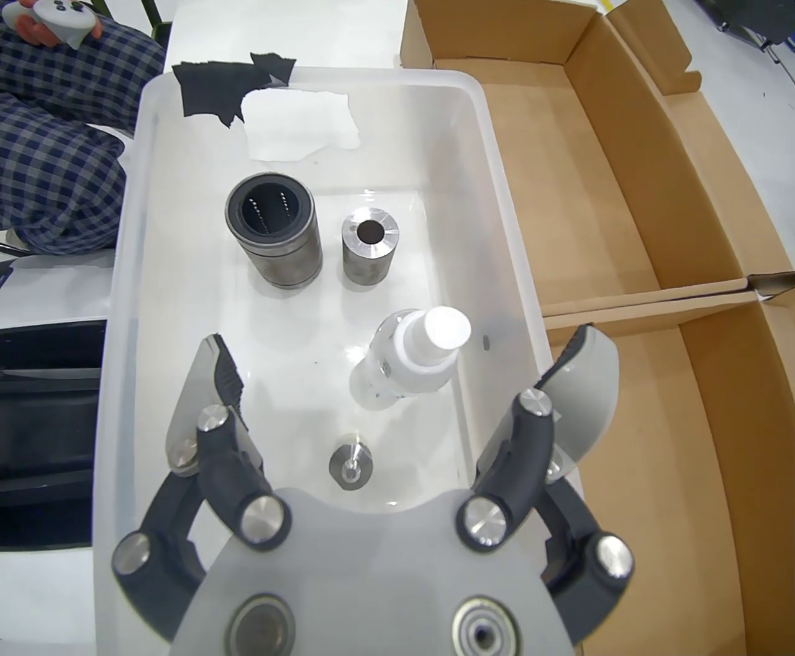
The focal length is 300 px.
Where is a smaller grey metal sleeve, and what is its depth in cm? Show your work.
Location: (370, 246)
Opposite edges: (341, 246), (396, 246)
Apparent size = 396 - 341 = 55 px
Real size ≈ 3.5 cm
Distance = focal length × real size / apparent size = 300 × 3.5 / 55 = 19.1 cm
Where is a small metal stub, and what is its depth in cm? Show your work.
Location: (349, 466)
Opposite edges: (335, 480), (369, 450)
Apparent size = √((369 - 335)² + (480 - 450)²) = 45 px
Real size ≈ 2.4 cm
Distance = focal length × real size / apparent size = 300 × 2.4 / 45 = 16.0 cm
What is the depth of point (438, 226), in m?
0.250
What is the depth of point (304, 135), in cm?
20.3
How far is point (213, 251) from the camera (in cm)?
23.4
